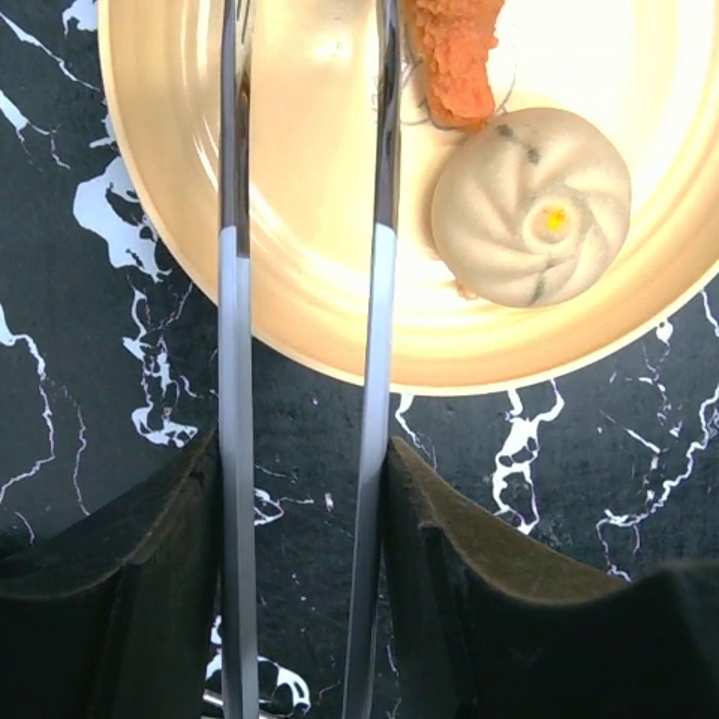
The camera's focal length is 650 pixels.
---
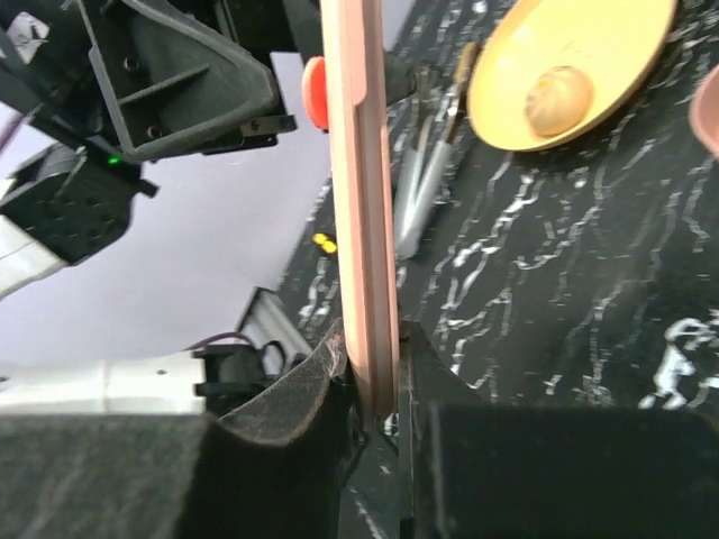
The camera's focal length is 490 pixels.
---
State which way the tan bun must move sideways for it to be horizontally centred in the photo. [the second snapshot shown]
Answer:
left
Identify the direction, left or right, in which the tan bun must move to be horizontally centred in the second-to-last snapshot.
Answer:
left
